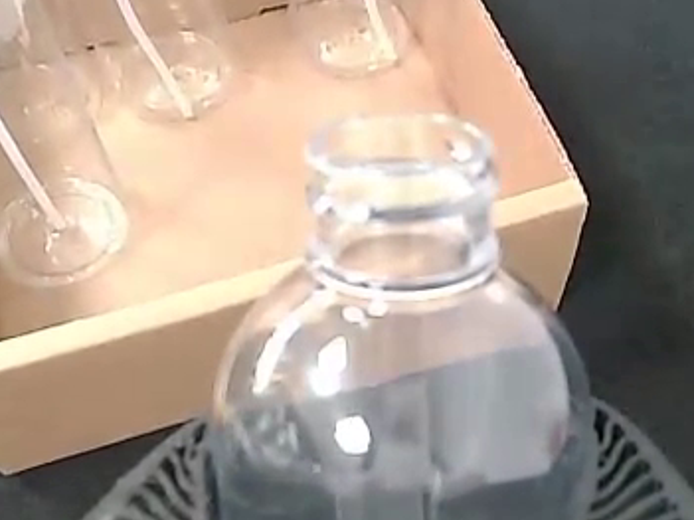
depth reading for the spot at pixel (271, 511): 10.4 centimeters
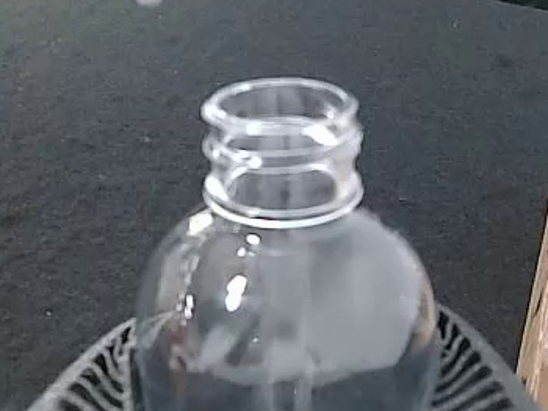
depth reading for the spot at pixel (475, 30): 44.3 centimeters
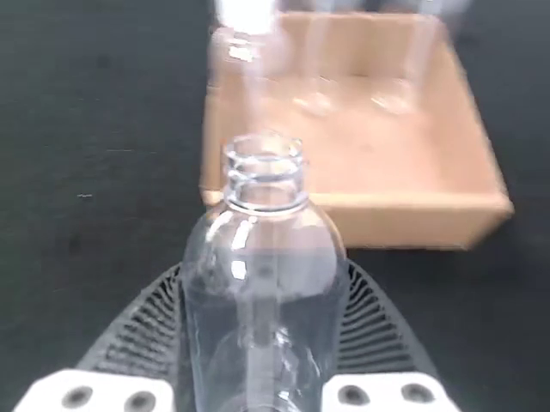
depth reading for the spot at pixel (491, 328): 21.5 centimeters
